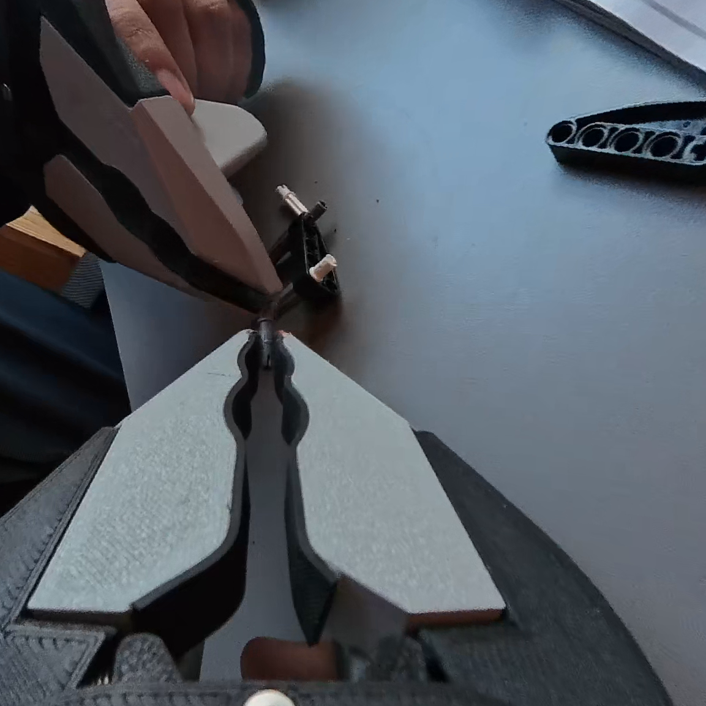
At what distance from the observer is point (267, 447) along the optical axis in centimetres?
17.8

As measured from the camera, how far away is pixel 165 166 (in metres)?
0.138

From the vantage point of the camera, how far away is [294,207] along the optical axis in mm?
200

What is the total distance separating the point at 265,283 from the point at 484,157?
0.251 ft

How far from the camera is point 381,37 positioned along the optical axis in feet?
0.682

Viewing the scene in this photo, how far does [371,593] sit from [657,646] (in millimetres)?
74

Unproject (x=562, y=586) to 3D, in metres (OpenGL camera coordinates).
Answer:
(0.027, -0.032, -0.072)

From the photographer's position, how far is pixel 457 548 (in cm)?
7.5

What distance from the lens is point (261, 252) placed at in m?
0.150

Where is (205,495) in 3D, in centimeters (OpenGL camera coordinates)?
(-2.5, -2.4, -7.7)

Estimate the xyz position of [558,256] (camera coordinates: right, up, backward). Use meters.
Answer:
(0.050, 0.024, -0.141)

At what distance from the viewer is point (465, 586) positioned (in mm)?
69

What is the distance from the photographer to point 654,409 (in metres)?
0.119

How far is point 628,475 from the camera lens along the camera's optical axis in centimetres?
11.7
